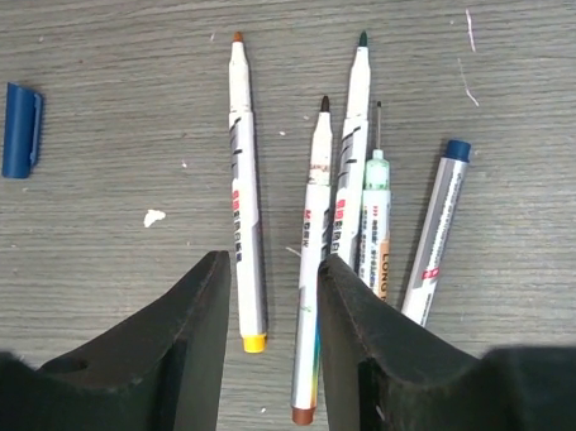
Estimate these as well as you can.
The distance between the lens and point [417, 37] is 22 cm.
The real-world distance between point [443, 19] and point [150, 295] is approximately 17 cm.
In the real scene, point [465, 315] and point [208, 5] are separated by 17 cm, point to point.
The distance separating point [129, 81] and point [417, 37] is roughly 12 cm.
